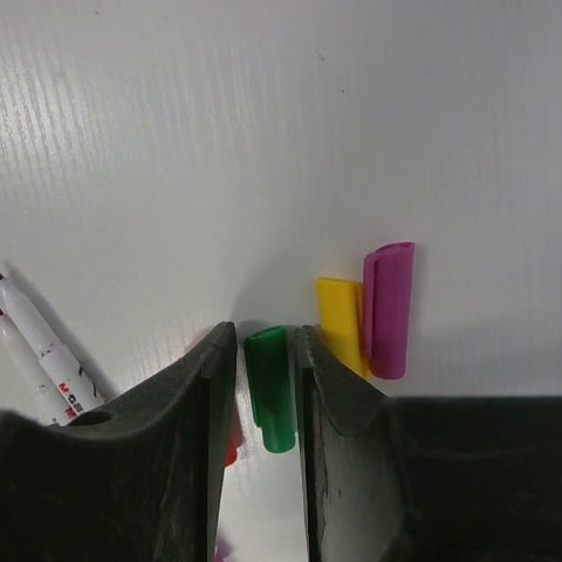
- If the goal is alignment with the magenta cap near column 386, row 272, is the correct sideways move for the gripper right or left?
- Right.
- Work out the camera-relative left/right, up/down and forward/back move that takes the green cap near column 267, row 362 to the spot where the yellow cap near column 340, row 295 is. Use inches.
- Right 0.9 inches, up 0.8 inches, back 0.3 inches.
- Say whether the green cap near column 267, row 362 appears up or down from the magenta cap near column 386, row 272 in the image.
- Down.
